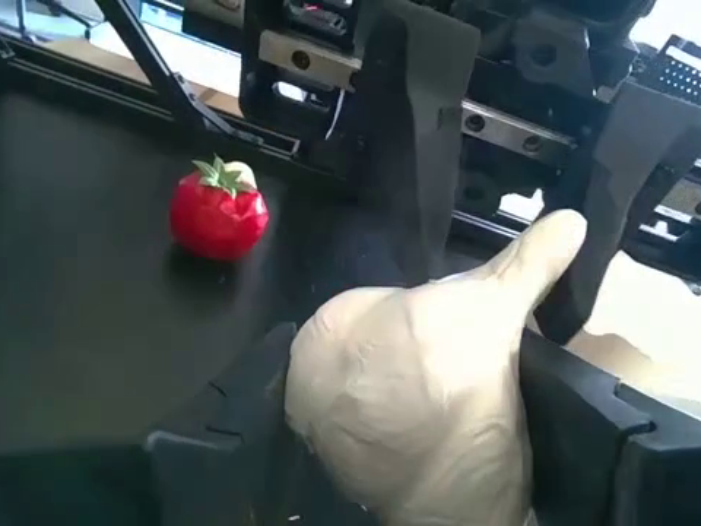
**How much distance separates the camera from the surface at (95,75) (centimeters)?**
50.0 centimeters

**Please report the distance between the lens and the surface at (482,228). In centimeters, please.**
54.2 centimeters

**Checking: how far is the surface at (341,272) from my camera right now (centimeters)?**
41.1 centimeters

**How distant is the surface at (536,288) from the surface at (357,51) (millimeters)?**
90 millimeters

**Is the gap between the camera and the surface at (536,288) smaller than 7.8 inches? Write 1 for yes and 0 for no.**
1

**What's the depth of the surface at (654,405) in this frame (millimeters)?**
66 millimeters

